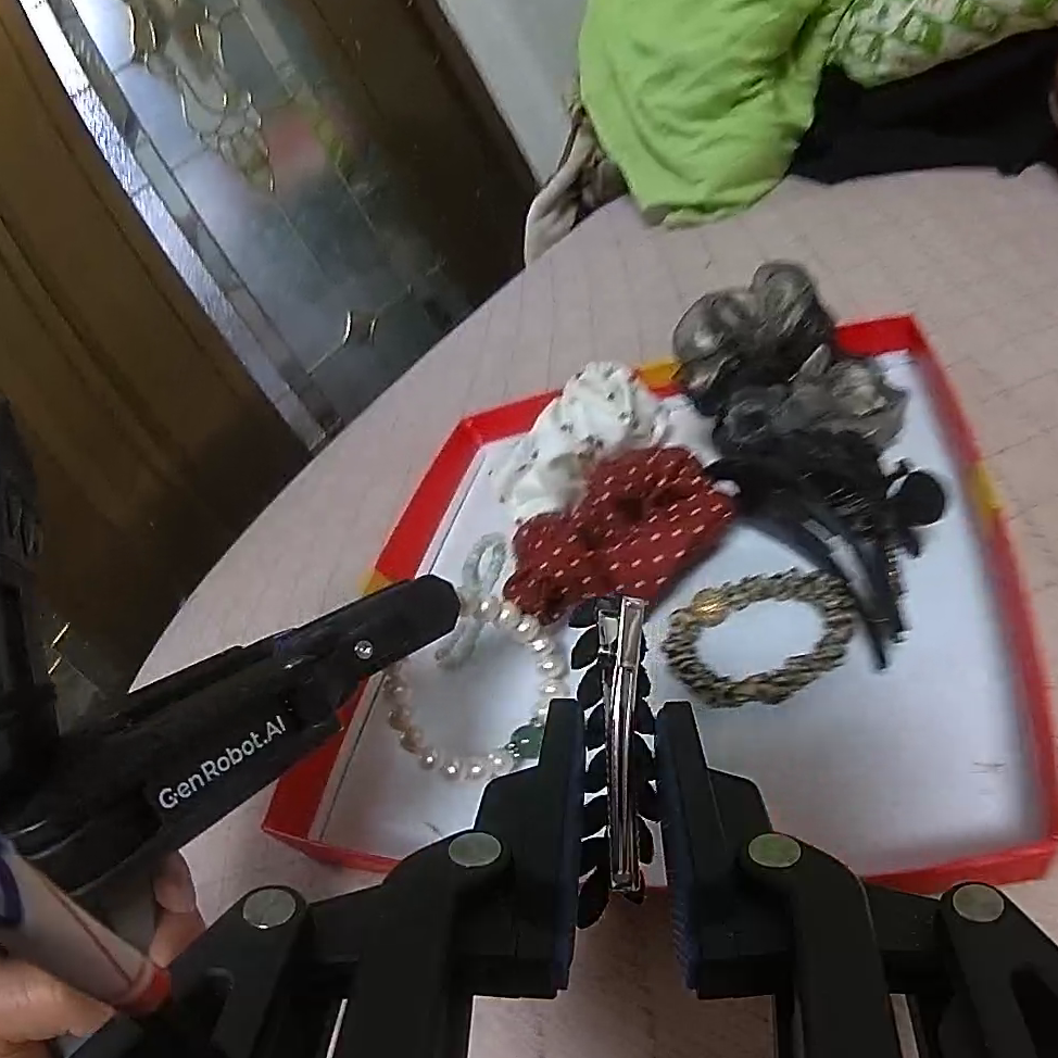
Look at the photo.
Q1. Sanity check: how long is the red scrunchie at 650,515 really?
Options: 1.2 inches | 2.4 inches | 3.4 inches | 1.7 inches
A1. 3.4 inches

